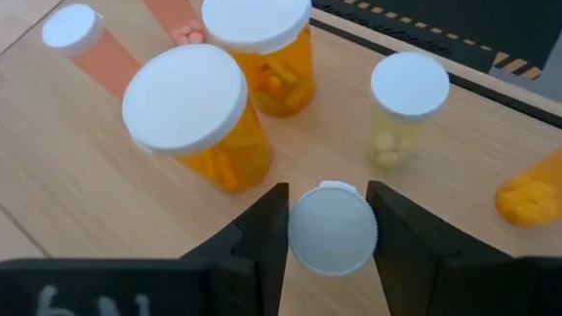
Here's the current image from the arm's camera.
Pulling the orange bottle at [76, 34] toward the side edge of the photo it's closest to: right or left? left
If someone named the wrong side of the white cap at [333, 224] for the orange bottle at [76, 34] from the camera's view, which side would a correction say: left or right? left
Pulled directly away from the camera, would the orange bottle at [76, 34] lead the way ahead of the white cap at [333, 224]? yes
